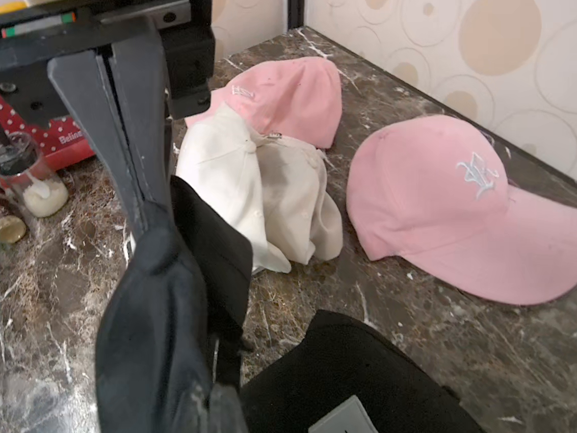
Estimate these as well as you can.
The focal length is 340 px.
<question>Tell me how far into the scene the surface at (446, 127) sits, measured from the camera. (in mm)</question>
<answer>424 mm</answer>
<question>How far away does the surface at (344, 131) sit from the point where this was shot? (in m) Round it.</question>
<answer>0.58 m</answer>
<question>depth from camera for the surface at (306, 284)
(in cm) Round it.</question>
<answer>41 cm</answer>
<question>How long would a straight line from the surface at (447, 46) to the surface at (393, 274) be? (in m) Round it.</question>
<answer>0.39 m</answer>
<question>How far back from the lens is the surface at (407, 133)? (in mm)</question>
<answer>433 mm</answer>
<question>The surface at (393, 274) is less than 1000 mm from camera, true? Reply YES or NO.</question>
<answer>YES</answer>
